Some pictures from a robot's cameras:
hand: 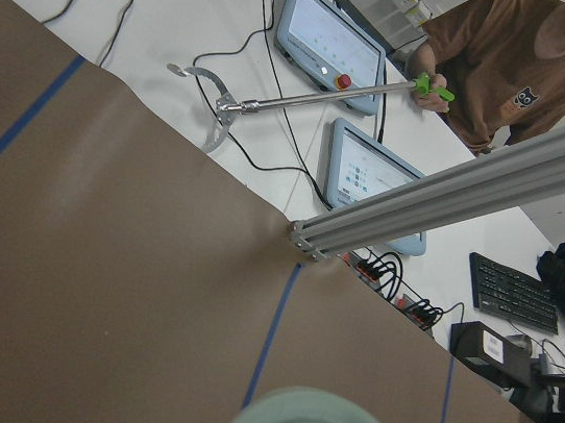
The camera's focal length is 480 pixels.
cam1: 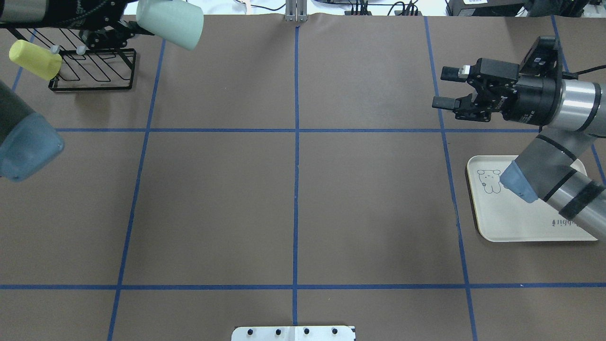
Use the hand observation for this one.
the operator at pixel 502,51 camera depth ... 1.487 m
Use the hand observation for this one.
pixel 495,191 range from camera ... 0.512 m
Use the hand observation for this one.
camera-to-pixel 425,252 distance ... 1.127 m
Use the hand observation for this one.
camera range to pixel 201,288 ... 0.596 m
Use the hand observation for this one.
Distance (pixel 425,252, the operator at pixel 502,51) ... 0.767 m
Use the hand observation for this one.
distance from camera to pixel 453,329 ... 1.105 m
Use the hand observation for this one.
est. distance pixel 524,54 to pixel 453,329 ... 0.890 m
